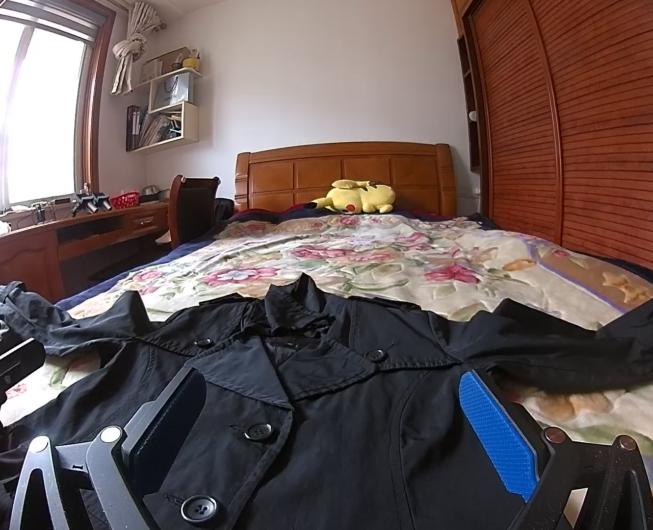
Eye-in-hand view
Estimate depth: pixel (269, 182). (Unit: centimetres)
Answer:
About 189.0cm from the camera.
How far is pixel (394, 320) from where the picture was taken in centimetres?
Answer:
Roughly 38.4cm from the viewpoint.
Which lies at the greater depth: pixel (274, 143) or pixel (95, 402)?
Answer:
Pixel (274, 143) is deeper.
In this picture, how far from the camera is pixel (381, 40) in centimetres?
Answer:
I'd estimate 171.1cm.
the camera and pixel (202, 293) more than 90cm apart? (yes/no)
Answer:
no
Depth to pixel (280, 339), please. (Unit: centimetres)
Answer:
That's 36.6cm.
